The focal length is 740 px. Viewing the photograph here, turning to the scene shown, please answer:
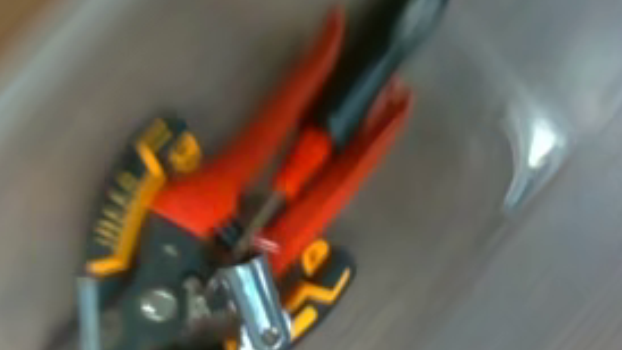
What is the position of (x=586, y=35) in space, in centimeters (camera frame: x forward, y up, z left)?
(31.6, 5.3, -10.5)

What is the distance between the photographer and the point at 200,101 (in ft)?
0.867

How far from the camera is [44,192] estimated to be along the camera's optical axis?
0.247 meters

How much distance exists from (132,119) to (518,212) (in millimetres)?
157

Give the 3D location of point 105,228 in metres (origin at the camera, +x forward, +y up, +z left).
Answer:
(0.236, -0.017, 0.068)

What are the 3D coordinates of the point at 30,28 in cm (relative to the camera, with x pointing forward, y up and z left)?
(24.4, 5.0, 9.6)

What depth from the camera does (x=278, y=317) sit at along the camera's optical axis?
24.6 cm

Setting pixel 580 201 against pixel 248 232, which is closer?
pixel 248 232

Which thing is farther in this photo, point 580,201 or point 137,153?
point 580,201

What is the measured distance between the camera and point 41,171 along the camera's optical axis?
246mm

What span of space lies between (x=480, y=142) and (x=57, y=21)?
16.5 cm

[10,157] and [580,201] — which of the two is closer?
[10,157]

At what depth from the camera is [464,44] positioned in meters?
0.298

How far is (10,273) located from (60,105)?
6.1 cm

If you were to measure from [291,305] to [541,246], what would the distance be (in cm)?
11.5

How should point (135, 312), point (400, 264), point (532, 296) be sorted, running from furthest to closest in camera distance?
point (532, 296), point (400, 264), point (135, 312)

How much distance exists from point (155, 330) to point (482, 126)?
0.491 feet

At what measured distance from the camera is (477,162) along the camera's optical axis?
0.303 metres

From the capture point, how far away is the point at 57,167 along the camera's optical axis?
0.813 ft

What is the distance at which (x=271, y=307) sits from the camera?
244 millimetres

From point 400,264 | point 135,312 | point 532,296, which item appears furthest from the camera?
point 532,296

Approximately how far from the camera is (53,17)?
246 mm
